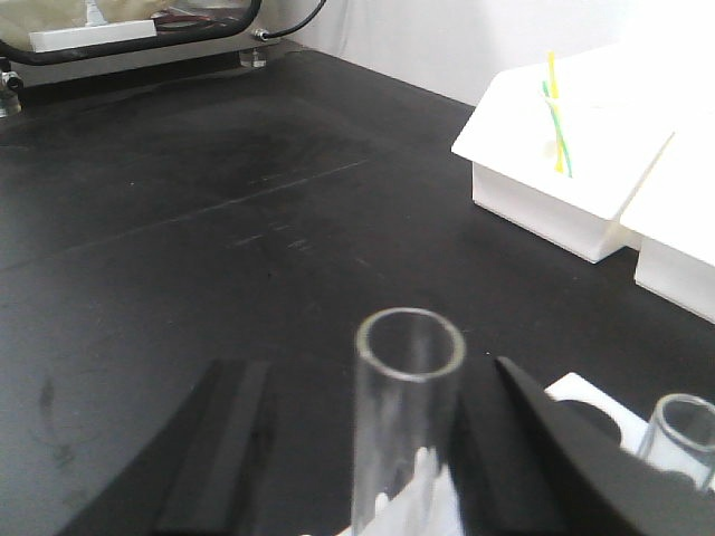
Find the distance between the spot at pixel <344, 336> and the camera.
0.391 m.
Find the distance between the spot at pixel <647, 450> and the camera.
0.212 m.
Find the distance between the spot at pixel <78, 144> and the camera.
0.679 m.
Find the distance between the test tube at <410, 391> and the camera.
0.096 m.
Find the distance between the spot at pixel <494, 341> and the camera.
0.391 m.
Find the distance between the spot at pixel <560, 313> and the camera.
0.418 m.
